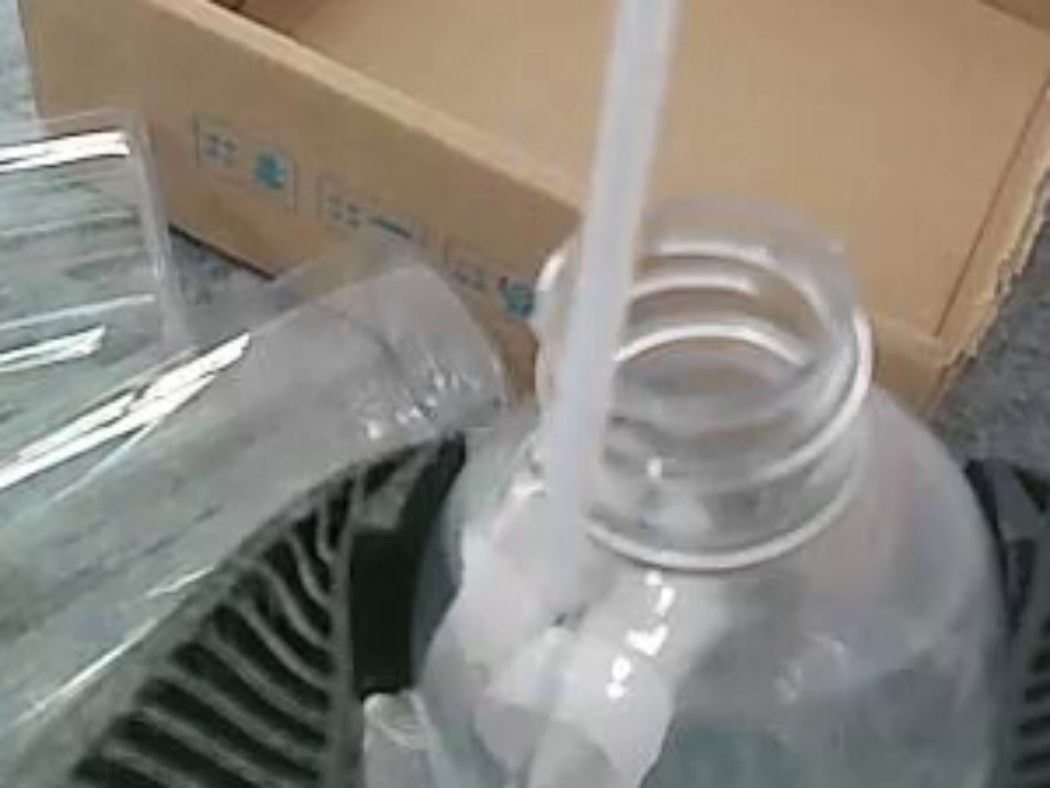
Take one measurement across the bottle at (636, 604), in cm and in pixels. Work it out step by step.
True span ≈ 3.9 cm
Edge pixels: (428, 604), (999, 604)
Apparent span = 999 − 428 = 571 px
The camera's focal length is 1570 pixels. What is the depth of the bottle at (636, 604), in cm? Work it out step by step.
Distance = focal length × true span ÷ apparent span = 1570 × 3.9 ÷ 571 = 10.7 cm
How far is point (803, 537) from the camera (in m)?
0.101
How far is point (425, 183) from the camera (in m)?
0.237
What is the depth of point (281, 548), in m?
0.108
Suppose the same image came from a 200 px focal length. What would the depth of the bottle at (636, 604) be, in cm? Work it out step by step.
Distance = focal length × true span ÷ apparent span = 200 × 3.9 ÷ 571 = 1.4 cm
